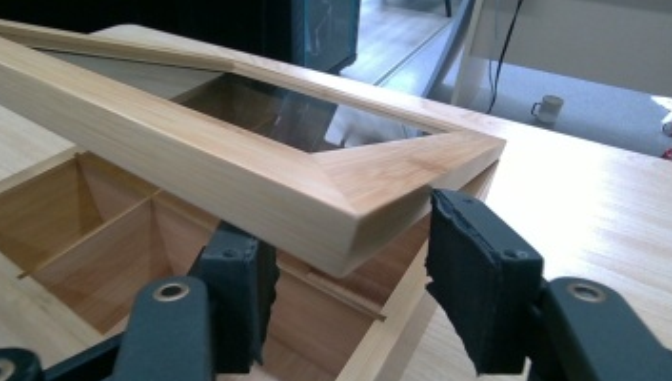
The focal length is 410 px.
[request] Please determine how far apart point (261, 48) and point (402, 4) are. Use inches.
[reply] Just about 87.5 inches.
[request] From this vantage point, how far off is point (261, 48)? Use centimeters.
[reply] 156.5 centimeters or so.
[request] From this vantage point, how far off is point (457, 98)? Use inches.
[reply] Somewhere near 66.1 inches.
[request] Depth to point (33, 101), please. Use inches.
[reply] It's about 4.2 inches away.
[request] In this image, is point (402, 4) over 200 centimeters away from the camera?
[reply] Yes.
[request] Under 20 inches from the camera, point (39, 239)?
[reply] Yes.
